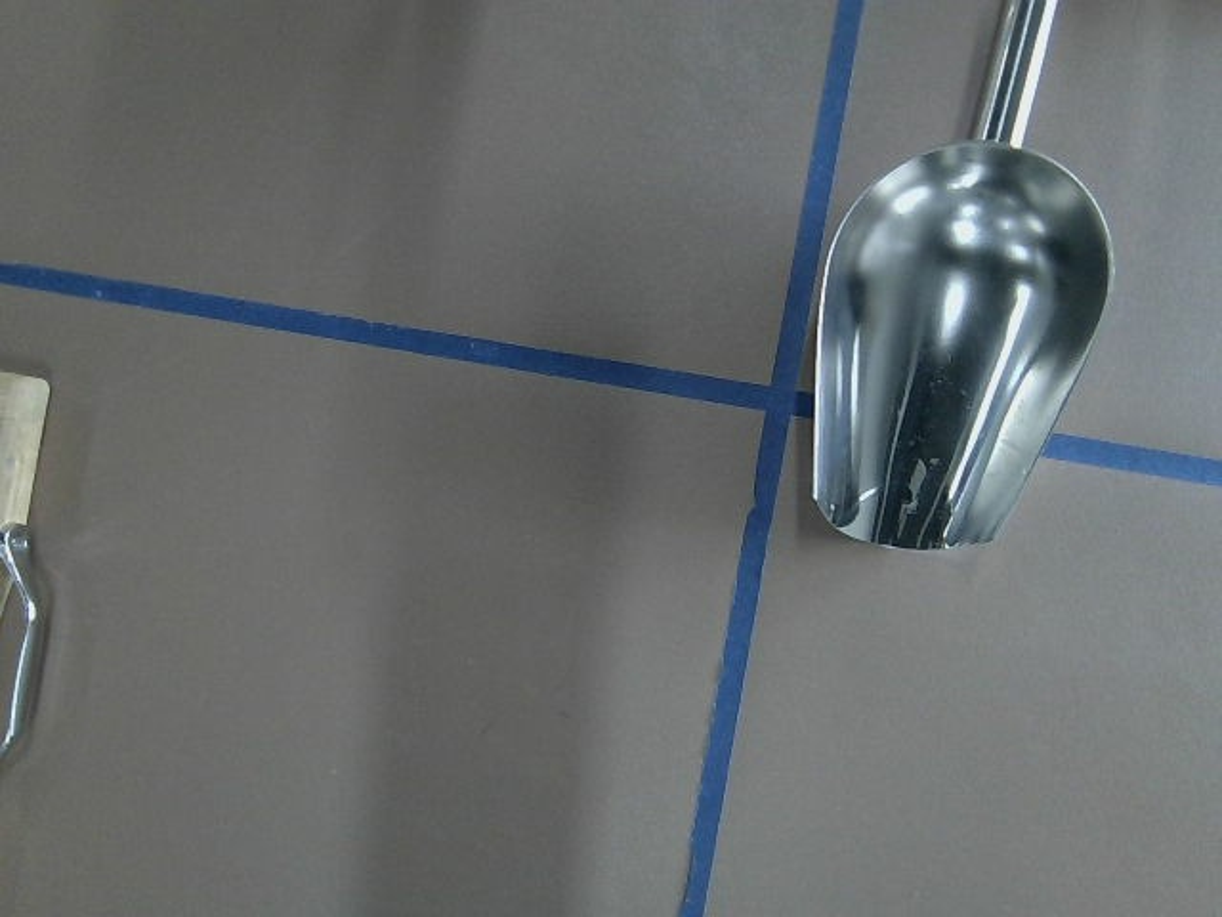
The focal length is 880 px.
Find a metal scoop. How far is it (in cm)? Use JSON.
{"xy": [955, 342], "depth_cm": 31.9}
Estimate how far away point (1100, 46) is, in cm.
34.6
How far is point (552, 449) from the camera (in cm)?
35.8
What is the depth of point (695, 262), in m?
0.355
